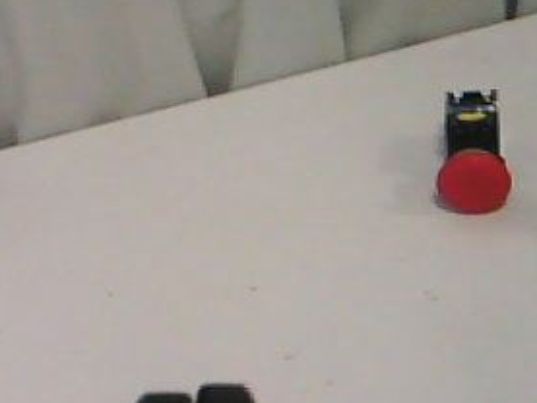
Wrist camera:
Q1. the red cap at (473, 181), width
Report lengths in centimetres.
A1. about 4 cm

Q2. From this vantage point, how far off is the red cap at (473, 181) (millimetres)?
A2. about 500 mm

